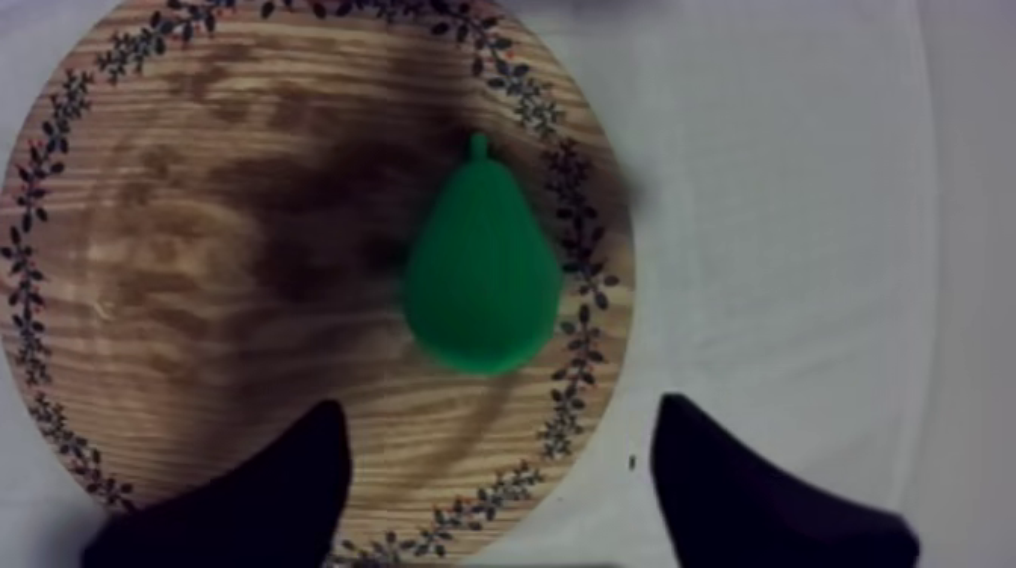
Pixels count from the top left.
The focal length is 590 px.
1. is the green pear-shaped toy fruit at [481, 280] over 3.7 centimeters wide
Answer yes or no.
Yes
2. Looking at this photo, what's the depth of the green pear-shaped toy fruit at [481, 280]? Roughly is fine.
0.20 meters
